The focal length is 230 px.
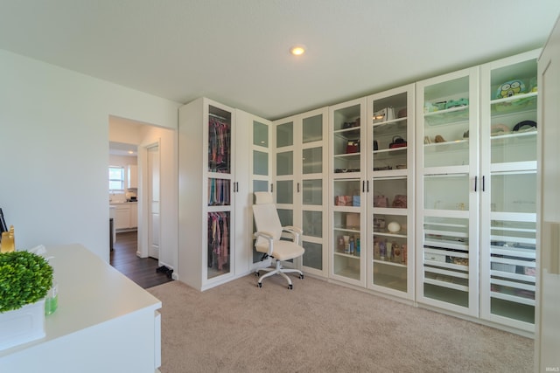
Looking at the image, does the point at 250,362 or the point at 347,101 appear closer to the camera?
the point at 250,362

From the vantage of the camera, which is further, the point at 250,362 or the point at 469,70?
the point at 469,70

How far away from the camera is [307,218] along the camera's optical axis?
3.40 meters

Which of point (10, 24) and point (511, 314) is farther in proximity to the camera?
point (511, 314)

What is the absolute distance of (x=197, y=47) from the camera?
1.96 m

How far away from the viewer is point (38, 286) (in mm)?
656

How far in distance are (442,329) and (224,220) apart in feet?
8.54

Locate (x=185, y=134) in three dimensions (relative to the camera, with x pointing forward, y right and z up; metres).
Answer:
(3.09, -1.28, 0.71)

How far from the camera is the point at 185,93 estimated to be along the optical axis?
113 inches

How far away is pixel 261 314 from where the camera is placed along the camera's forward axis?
2.25 meters

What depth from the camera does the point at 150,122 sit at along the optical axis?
2.93 m

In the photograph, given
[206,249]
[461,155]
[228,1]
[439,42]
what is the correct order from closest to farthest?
[228,1], [439,42], [461,155], [206,249]

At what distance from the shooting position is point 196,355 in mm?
1674

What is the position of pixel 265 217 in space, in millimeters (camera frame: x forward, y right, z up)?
(3357, -212, -450)

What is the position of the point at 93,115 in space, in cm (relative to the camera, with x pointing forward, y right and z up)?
(248, -203, 77)

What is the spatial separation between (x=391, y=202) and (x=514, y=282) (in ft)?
3.98

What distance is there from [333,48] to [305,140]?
60.1 inches

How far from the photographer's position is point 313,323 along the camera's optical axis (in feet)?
6.86

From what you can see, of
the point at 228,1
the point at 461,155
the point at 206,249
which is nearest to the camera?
the point at 228,1

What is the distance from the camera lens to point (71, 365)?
0.70 m

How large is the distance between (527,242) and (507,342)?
33.3 inches

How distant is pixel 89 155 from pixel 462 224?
13.0 feet

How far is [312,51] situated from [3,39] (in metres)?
2.54
